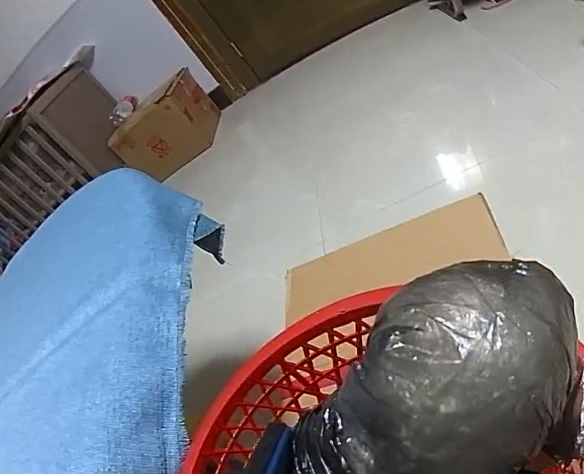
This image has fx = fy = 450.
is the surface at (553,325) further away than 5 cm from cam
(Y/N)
Y

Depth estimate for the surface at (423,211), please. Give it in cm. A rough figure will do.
108 cm, roughly.

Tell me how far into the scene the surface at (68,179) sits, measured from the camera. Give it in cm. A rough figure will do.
Roughly 210 cm from the viewpoint.

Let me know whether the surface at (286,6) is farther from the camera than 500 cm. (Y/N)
N

